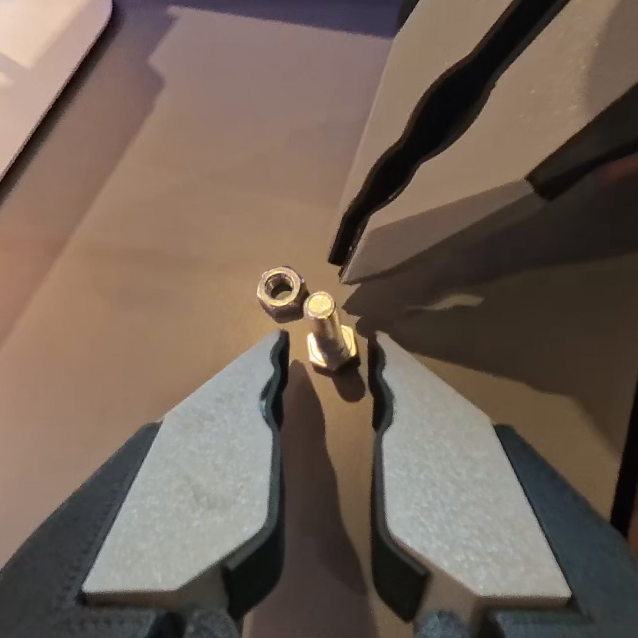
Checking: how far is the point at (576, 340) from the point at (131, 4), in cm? 27.0
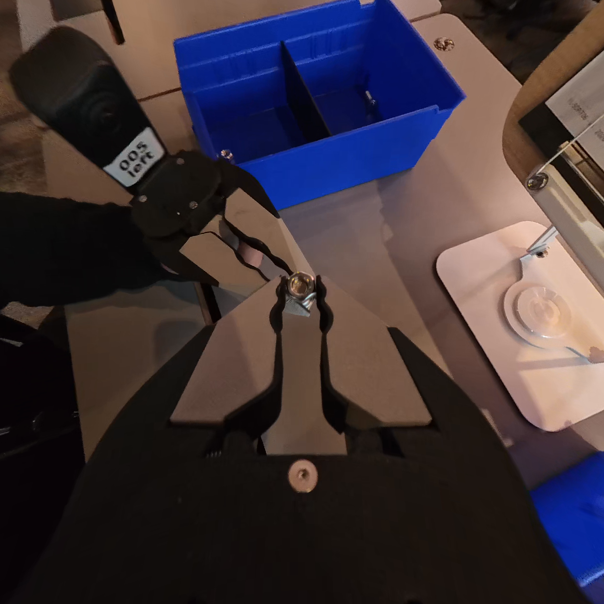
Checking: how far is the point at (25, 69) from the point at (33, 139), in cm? 203.8
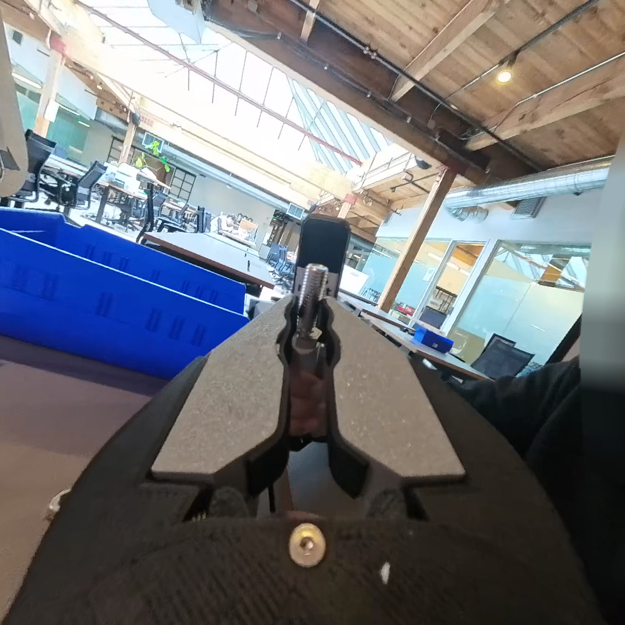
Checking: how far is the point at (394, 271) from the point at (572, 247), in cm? 213.7
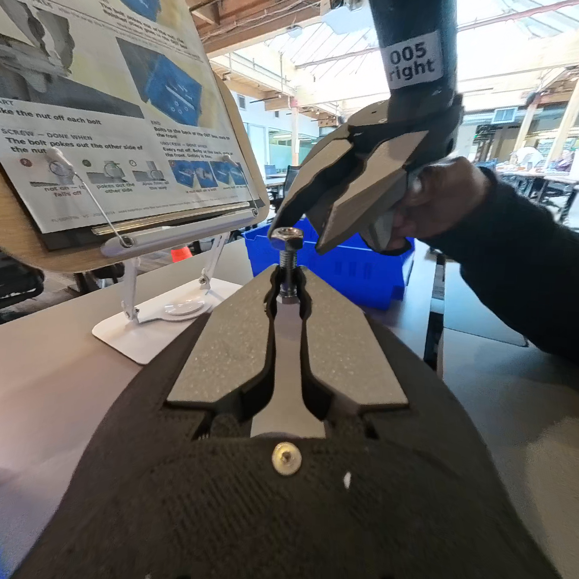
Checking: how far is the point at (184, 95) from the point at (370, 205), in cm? 34.2
